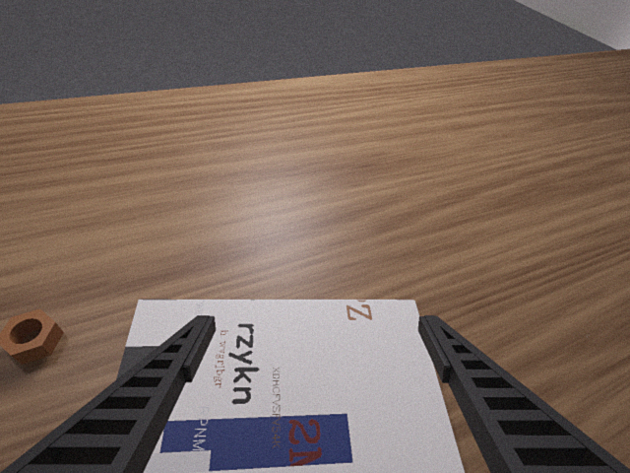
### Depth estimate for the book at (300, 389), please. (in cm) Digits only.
19.4

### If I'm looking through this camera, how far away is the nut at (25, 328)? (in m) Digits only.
0.222

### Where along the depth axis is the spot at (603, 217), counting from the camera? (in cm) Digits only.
37.3

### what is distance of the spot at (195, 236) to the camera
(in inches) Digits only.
11.6

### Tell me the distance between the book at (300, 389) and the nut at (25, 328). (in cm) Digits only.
17.2

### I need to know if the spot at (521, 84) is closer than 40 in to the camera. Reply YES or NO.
YES

